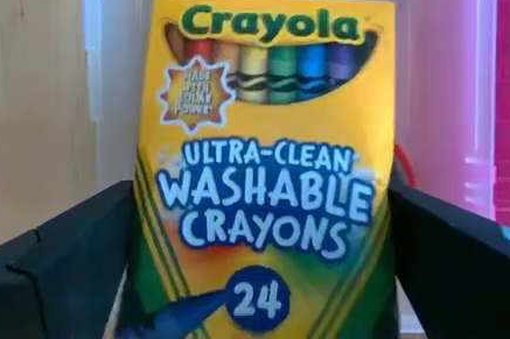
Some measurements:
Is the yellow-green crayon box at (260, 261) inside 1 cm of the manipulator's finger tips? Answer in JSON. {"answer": false}
